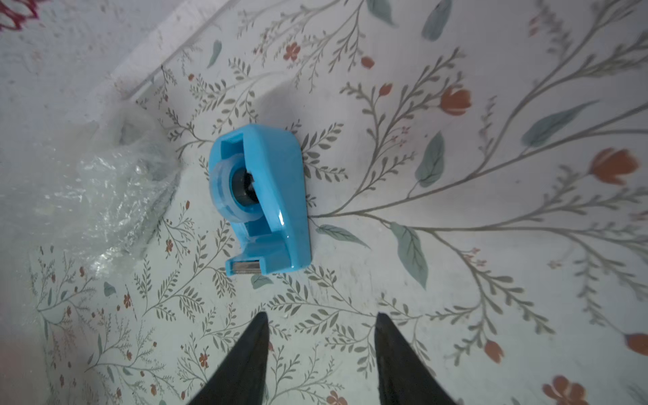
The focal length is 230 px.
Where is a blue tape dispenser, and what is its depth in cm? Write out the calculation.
Position in the image: (257, 190)
Endpoints: (214, 204), (305, 194)
Size in the image = √((305 − 214)² + (204 − 194)²) = 92 px
True size ≈ 6.1 cm
Distance = focal length × true size / size in the image = 230 × 6.1 / 92 = 15.2 cm
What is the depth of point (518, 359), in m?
0.119
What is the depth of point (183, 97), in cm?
24.1
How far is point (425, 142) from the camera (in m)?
0.140
